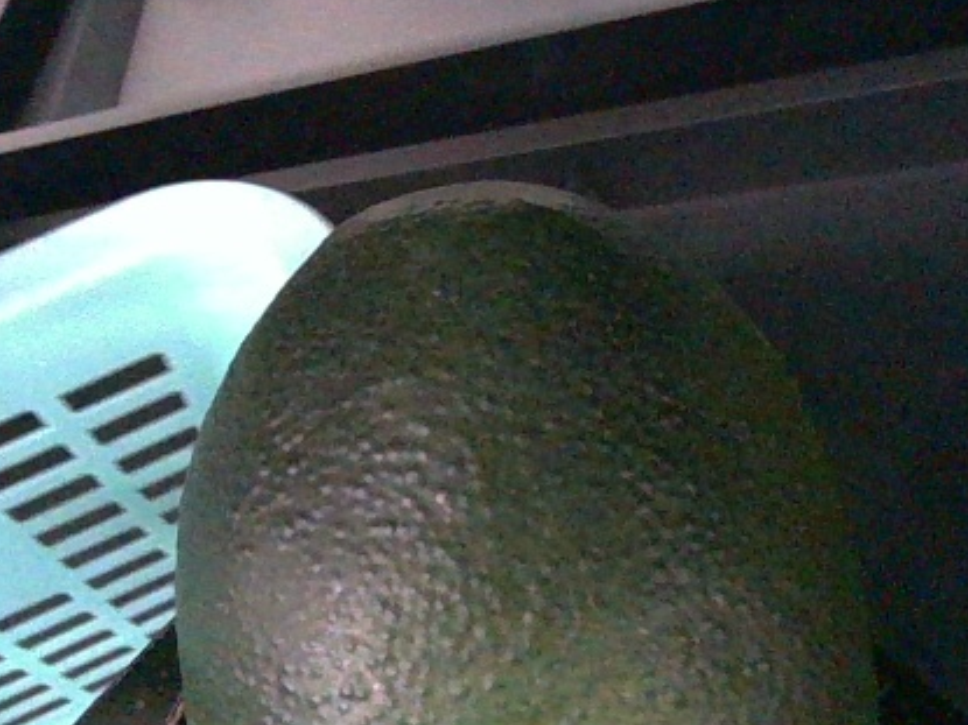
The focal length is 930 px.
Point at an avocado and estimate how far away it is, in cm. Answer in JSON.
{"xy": [525, 621], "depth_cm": 5.8}
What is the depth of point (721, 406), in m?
0.064
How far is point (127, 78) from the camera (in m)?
0.901
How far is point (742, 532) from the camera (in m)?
0.061
